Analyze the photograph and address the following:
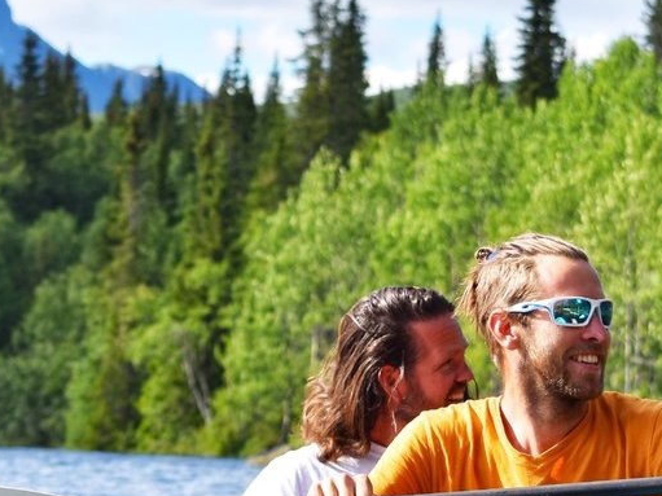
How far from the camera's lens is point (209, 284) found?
68.7m

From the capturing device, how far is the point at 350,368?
22.0 feet

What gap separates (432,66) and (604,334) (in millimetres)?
70078

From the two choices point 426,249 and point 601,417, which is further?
point 426,249

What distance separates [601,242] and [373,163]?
17696 millimetres

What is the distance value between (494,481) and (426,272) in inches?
1876

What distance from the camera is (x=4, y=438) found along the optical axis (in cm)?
7672

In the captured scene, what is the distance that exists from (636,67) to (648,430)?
180 ft

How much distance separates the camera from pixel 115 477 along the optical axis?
1642 inches

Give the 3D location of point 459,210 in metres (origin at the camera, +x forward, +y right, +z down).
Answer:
(55.23, 3.71, -1.09)

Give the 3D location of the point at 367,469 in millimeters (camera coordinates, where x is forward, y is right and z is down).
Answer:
(6687, 128, 786)

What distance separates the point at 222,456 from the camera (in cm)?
6227

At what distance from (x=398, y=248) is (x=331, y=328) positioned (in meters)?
4.19

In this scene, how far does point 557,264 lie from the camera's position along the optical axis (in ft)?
17.6

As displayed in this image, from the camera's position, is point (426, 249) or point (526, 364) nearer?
point (526, 364)

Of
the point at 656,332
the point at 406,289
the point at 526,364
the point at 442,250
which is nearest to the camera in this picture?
the point at 526,364

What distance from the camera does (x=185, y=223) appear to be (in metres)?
73.6

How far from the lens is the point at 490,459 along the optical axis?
550 centimetres

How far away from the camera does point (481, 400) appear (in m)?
5.90

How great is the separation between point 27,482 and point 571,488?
3295 cm

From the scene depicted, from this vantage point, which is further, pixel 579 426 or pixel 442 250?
pixel 442 250

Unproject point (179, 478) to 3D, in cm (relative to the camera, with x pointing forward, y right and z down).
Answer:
(4177, -338, 516)

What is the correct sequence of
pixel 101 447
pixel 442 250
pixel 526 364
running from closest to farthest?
pixel 526 364, pixel 442 250, pixel 101 447
